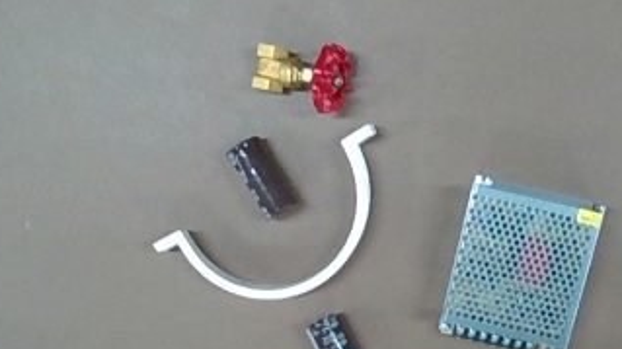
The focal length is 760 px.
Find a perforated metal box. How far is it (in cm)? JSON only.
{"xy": [527, 238], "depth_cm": 57.2}
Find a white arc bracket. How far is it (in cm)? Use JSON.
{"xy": [180, 238], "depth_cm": 59.8}
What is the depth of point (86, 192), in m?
0.618
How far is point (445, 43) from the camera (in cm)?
58.6
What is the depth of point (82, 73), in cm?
60.1
